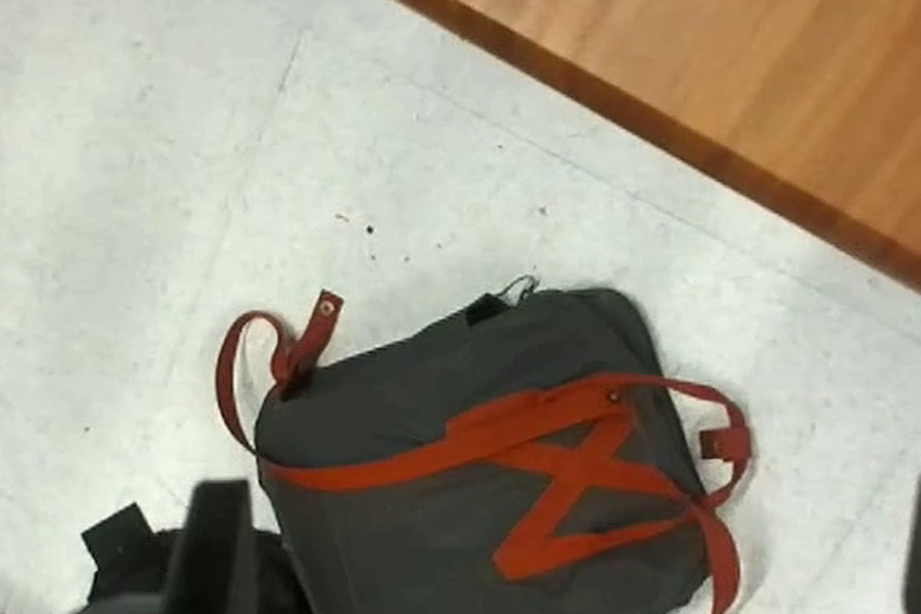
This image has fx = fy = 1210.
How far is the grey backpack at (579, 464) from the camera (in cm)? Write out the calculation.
Real size ≈ 40.8 cm
Opposite edges: (273, 502), (750, 444)
Size in pixels = √((750 - 273)² + (502 - 444)²) = 481 px
Distance from the camera = focal length × real size / size in pixels = 1210 × 40.8 / 481 = 102.6 cm
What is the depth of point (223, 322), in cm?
114.2
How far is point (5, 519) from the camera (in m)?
1.308
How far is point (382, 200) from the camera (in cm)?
105.2
